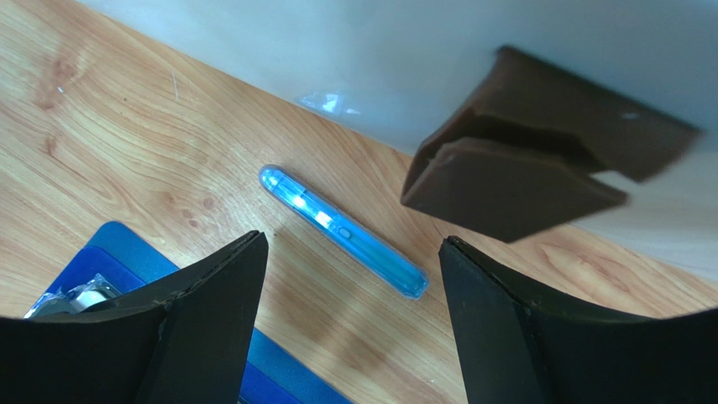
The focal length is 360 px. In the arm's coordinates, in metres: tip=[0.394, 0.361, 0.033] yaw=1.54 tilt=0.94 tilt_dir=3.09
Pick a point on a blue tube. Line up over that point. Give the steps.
Blue tube: at (367, 248)
Going straight down, the gripper lands at: (352, 241)
Error right in the picture ≈ 0.006 m
Error up in the picture ≈ -0.003 m
Picture right, in the arm's axes = (cos(yaw), sin(yaw)) = (cos(1.54), sin(1.54)) = (0.031, 1.000)
Picture up, in the arm's axes = (-sin(yaw), cos(yaw)) = (-1.000, 0.031)
Move = error right × picture right + error up × picture up = 0.006 × (0.031, 1.000) + (-0.003) × (-1.000, 0.031) = (0.003, 0.006) m
Target = tip + move = (0.394, 0.361) + (0.003, 0.006) = (0.397, 0.367) m
Length of the move = √(0.003² + 0.006²) = 0.007 m
Lined up already (within 0.02 m)? 0.007 < 0.02, so yes
